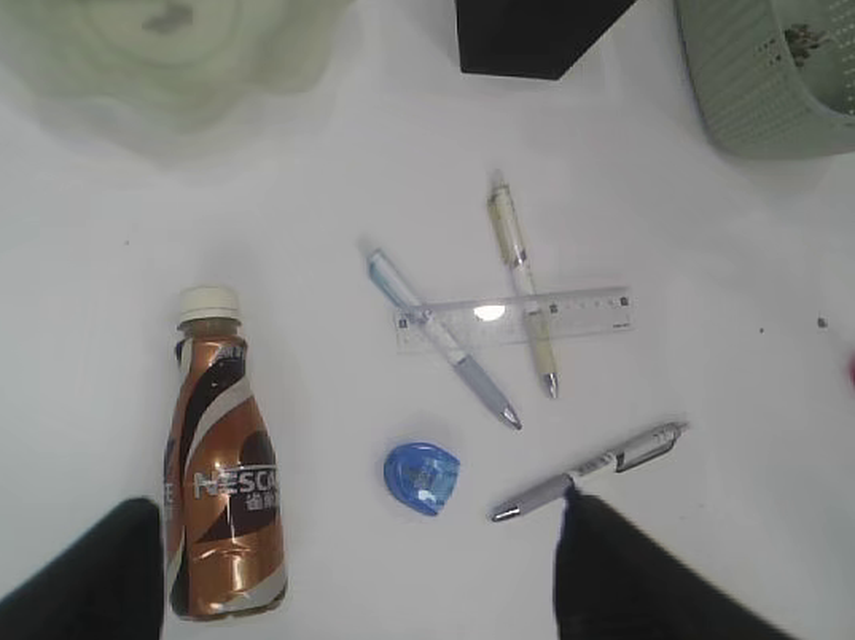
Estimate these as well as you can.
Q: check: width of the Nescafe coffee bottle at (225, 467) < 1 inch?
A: no
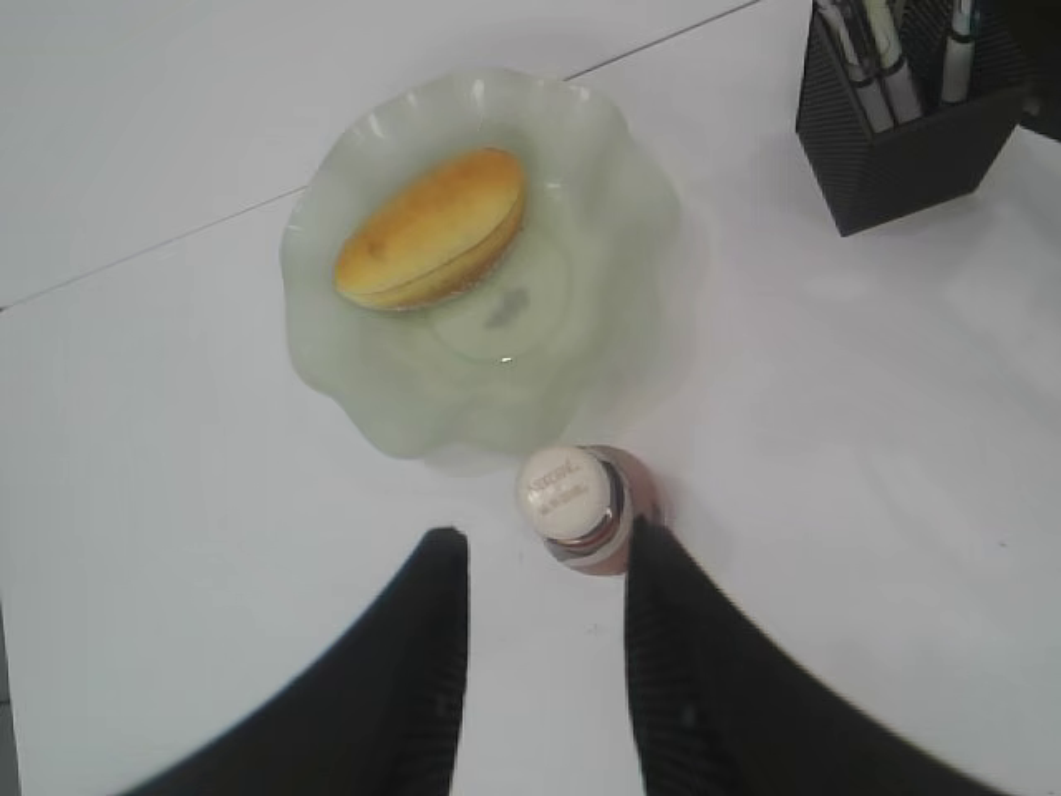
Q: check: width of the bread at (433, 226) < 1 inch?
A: no
